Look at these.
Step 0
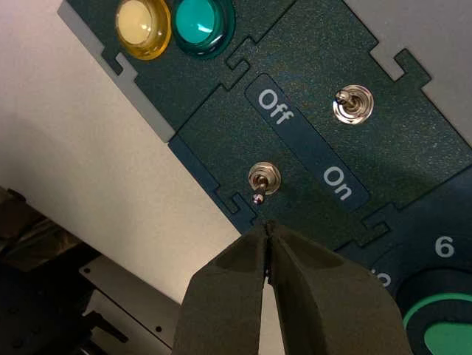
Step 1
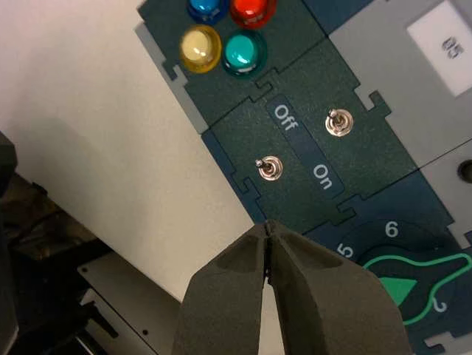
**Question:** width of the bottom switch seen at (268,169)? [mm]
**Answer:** roughly 17 millimetres

